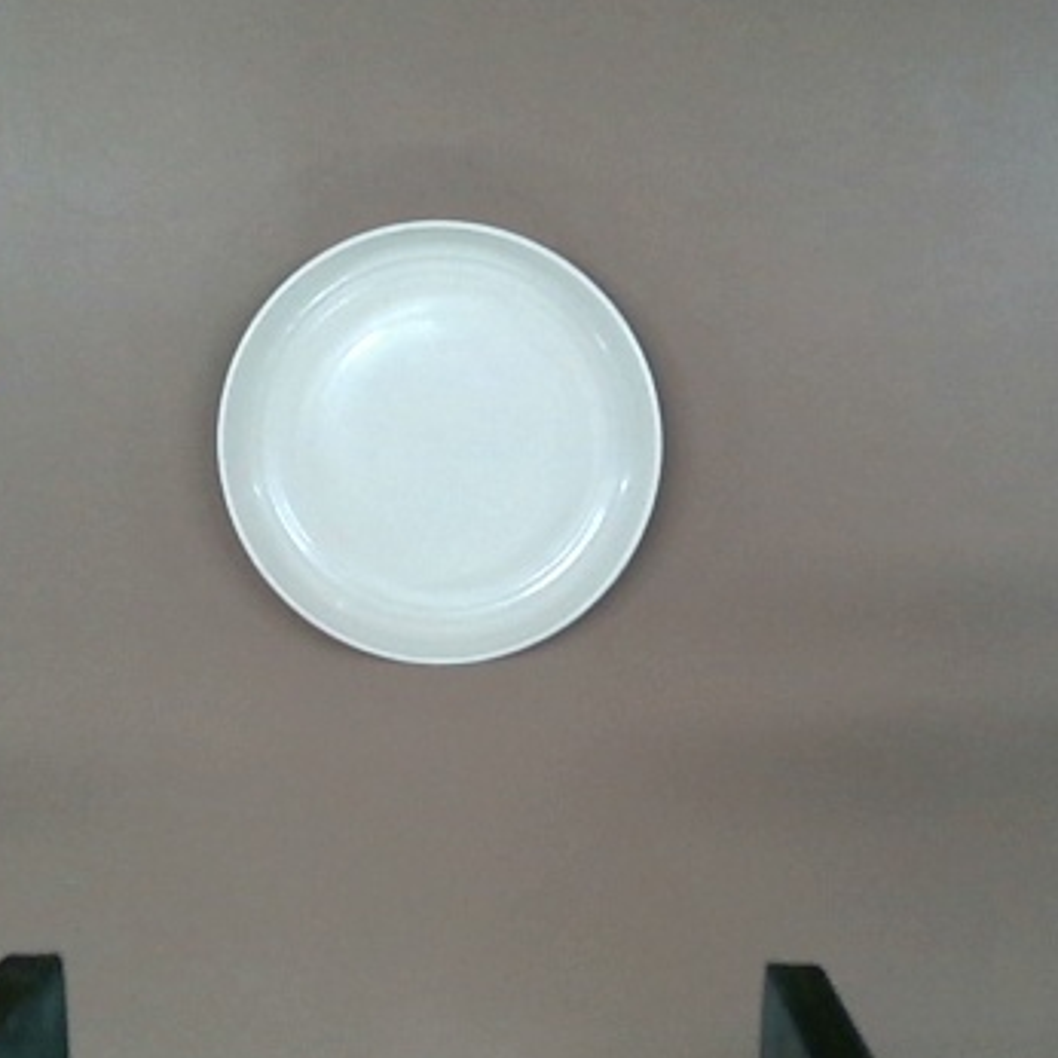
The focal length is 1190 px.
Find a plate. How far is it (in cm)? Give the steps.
Location: (438, 423)
Edges: (438, 221), (438, 662)
Span in the image = 662 - 221 = 441 px
Real span ~ 19.8 cm
Distance from the camera = focal length * real span / span in the image = 1190 * 19.8 / 441 = 53.4 cm
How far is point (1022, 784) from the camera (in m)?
0.582
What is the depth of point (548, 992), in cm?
60.2
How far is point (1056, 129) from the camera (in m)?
0.528
